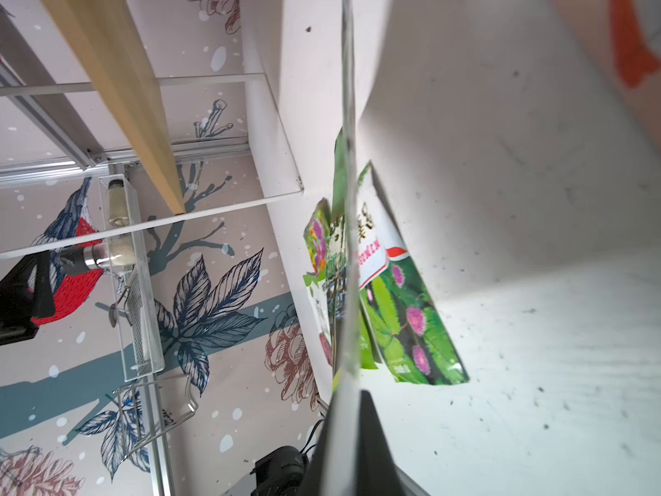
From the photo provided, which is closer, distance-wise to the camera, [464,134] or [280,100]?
[464,134]

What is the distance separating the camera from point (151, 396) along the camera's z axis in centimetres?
66.8

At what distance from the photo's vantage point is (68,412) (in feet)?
2.17

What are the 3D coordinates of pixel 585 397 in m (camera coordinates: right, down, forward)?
(0.093, 0.051, 0.095)

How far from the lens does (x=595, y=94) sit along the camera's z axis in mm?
74

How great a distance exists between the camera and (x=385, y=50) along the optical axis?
156mm

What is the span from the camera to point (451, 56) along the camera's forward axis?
0.12m

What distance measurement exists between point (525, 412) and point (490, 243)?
0.244ft

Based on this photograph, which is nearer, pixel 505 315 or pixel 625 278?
pixel 625 278

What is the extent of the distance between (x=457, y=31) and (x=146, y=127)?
26.3cm

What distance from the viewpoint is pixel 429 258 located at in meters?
0.16

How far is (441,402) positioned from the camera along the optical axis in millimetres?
186

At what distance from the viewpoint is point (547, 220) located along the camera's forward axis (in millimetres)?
94

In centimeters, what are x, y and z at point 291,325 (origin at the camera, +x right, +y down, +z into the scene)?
(-10.8, 20.7, 80.5)

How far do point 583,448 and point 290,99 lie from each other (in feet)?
1.26

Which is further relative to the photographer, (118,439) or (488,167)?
(118,439)

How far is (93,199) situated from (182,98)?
0.35 m

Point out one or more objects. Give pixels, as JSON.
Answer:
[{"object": "seed bag", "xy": [345, 206]}]
